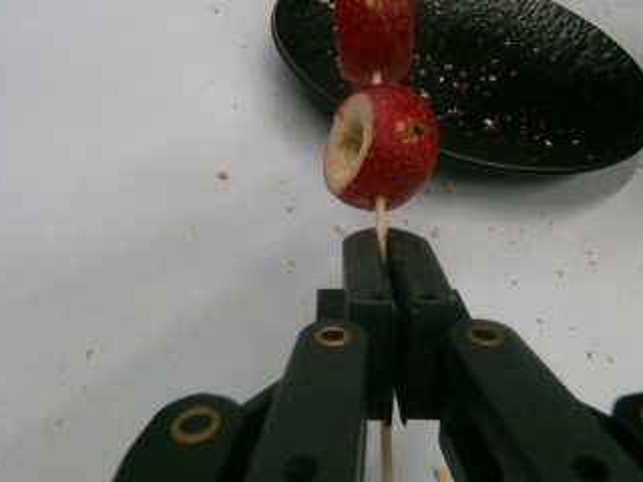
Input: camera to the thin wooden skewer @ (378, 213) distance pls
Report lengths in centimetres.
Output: 9.7
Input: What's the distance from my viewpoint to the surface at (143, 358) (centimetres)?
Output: 13.1
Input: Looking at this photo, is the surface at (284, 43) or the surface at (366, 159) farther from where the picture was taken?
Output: surface at (284, 43)
